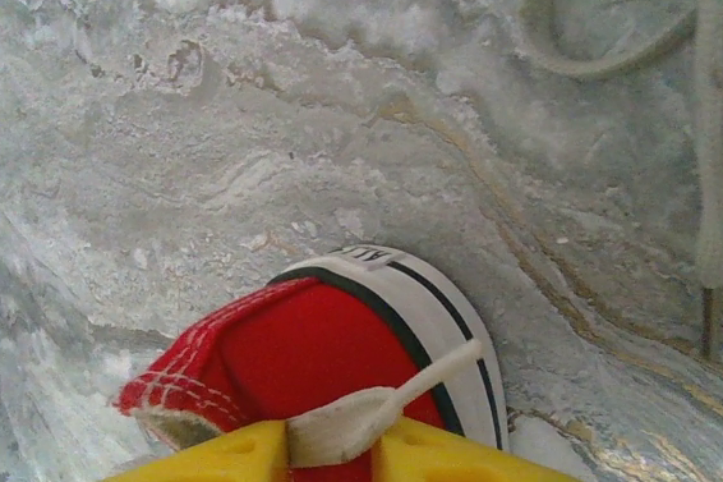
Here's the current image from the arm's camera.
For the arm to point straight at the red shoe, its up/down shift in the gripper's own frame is 1.7 centimetres up.
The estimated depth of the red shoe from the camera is 10.2 centimetres.
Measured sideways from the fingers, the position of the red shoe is 0.6 centimetres to the right.
